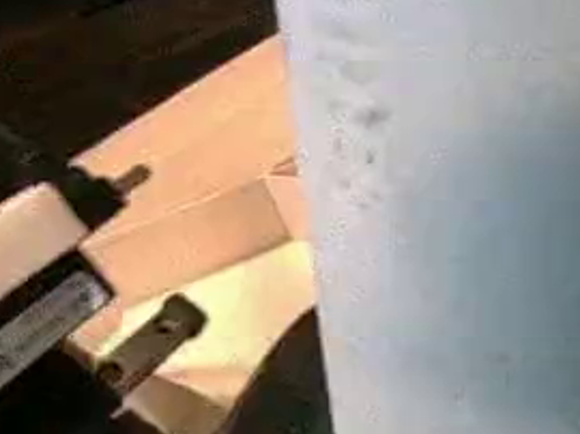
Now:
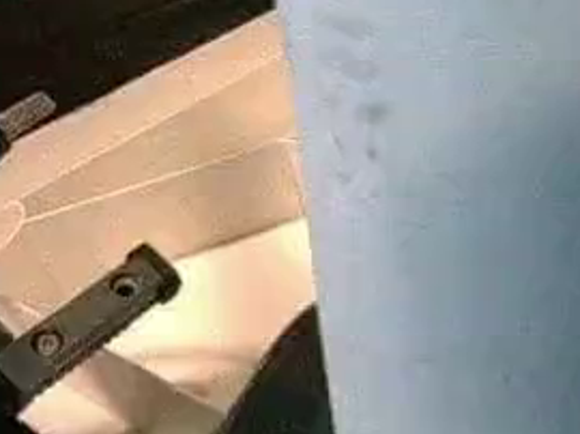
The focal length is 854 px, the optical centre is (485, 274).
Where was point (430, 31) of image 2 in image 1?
moved
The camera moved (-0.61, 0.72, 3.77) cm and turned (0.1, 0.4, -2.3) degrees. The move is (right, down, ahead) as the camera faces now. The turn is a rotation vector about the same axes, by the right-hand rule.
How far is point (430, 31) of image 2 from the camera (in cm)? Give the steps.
In image 1: it moved, so can't triangulate
Estimated depth ≈ 4.6 cm
